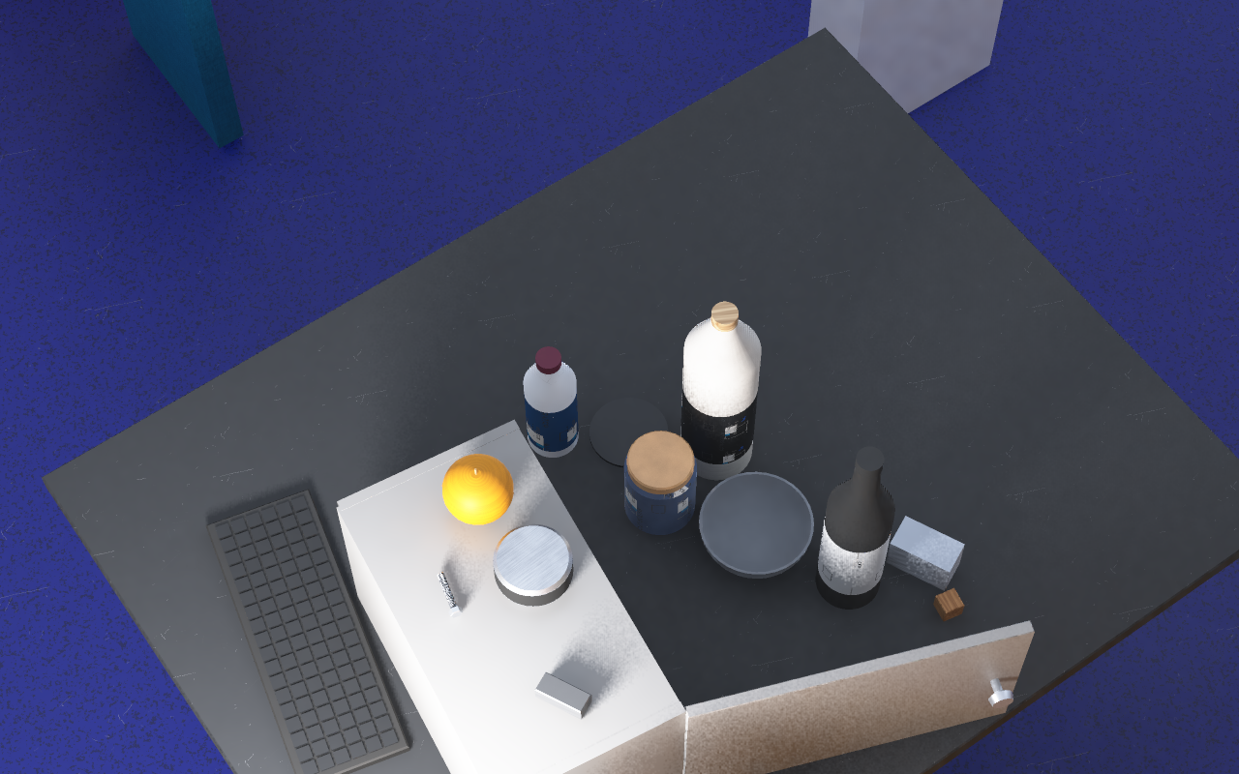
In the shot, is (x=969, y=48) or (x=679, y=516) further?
(x=969, y=48)

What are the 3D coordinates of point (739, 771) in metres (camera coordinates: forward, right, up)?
(2.583, 0.133, -0.429)

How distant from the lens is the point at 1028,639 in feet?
8.10

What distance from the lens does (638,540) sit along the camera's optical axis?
276.4cm

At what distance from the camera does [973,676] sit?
8.271ft

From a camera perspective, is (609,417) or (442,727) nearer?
(442,727)

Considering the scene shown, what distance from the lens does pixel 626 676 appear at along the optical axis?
95.66 inches

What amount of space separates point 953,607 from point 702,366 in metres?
0.42

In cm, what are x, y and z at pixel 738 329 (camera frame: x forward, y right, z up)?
(257.8, 13.2, 6.4)

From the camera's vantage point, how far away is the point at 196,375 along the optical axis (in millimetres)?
3816

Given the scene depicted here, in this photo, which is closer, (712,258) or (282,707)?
(282,707)

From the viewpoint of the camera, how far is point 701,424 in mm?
2697

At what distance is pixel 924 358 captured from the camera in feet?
9.48

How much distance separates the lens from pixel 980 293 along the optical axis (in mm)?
2938

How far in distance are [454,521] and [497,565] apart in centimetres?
9.2

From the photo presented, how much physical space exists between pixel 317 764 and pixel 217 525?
0.33 meters

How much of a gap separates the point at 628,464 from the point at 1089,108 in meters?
1.72
